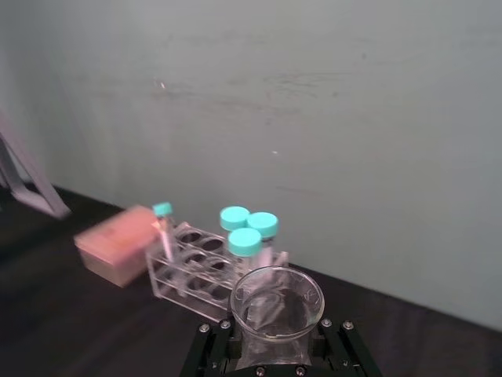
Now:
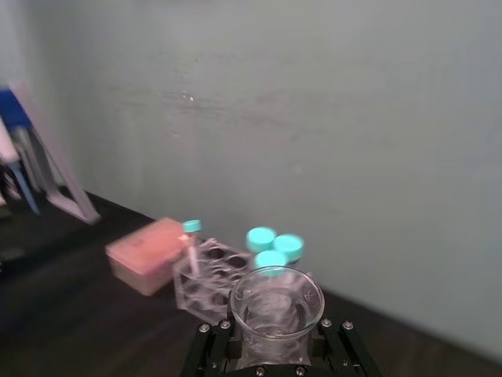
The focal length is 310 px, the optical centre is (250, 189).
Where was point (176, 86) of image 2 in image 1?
[144, 75]
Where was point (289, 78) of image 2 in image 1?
[256, 41]
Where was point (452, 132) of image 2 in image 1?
[433, 61]
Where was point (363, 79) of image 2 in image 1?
[331, 25]
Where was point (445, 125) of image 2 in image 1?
[425, 55]
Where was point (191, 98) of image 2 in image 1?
[162, 84]
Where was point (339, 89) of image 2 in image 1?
[308, 42]
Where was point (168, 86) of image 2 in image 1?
[136, 77]
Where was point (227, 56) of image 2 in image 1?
[188, 31]
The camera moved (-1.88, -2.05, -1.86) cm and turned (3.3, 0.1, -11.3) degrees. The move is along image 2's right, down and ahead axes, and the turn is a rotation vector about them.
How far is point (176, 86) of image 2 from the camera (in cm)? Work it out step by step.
Match in image 1: (144, 75)
Lens distortion: small
Without the rotation = (144, 75) rotated by (-3.3, -0.1, 11.3) degrees = (168, 77)
Shift in y = 77 - 86 = -9 px, too small to triangulate
Estimated depth ~ 86.2 cm
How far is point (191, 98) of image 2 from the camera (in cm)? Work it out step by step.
Match in image 1: (162, 84)
Lens distortion: small
Without the rotation = (162, 84) rotated by (-3.3, -0.1, 11.3) degrees = (183, 89)
Shift in y = 89 - 98 = -9 px, too small to triangulate
Estimated depth ~ 84.3 cm
